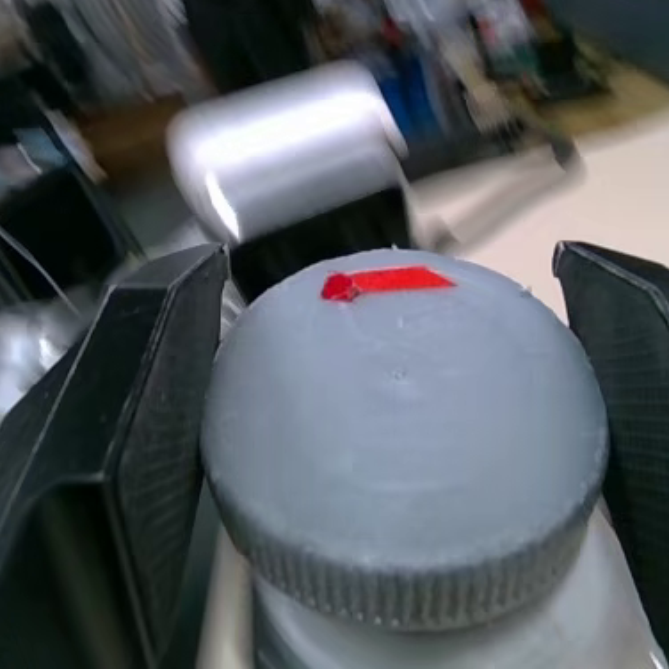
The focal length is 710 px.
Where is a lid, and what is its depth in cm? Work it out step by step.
Location: (408, 413)
Endpoints: (210, 395), (598, 483)
Size in the image = √((598 − 210)² + (483 − 395)²) = 398 px
Actual size ≈ 4.3 cm
Distance from the camera = focal length × actual size / size in the image = 710 × 4.3 / 398 = 7.7 cm
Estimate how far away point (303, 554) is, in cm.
6.6
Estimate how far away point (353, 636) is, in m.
0.072
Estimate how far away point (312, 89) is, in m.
0.149
